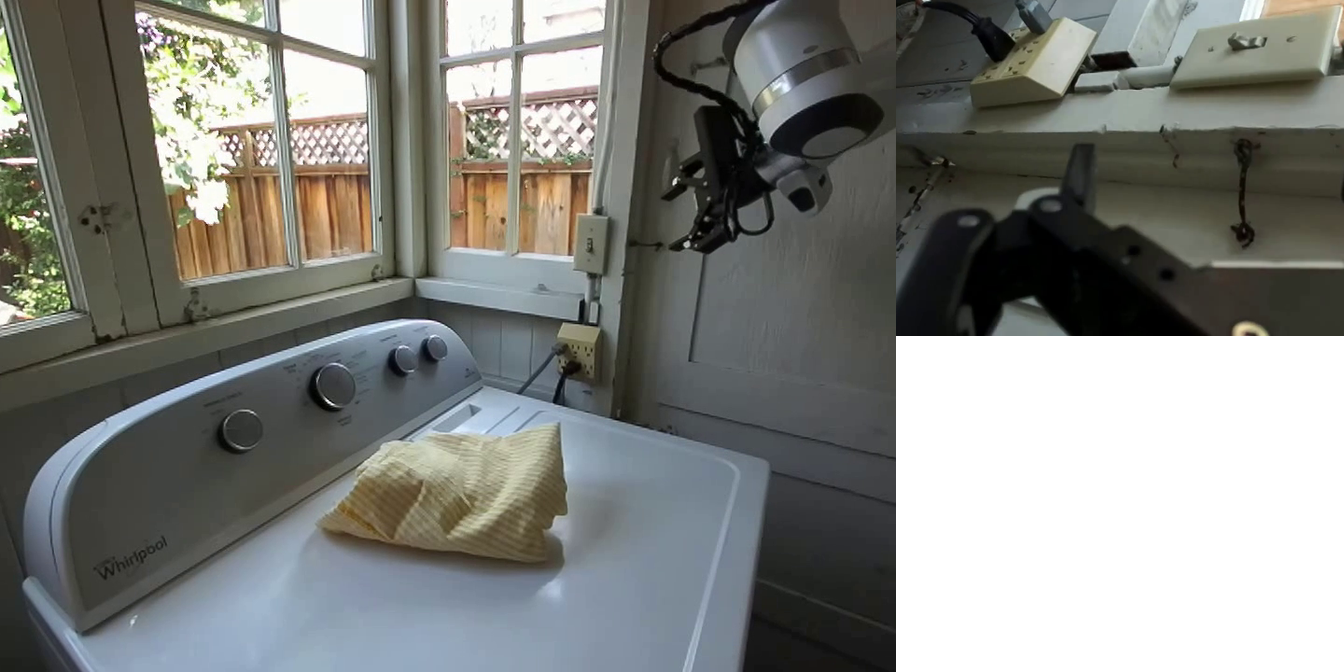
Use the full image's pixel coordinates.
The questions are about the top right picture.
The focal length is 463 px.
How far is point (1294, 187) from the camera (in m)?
0.308
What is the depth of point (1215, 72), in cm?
32.6
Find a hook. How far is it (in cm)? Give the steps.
Pixel: (1242, 191)
Edge pixels: (1242, 138), (1242, 247)
Apparent span = 247 - 138 = 109 px
Real span ~ 7.4 cm
Distance from the camera = focal length * real span / apparent span = 463 * 7.4 / 109 = 31.4 cm
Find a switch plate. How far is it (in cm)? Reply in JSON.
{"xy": [1257, 48], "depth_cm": 31.9}
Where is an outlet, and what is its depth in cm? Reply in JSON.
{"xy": [1033, 64], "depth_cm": 40.4}
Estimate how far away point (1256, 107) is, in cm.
30.1
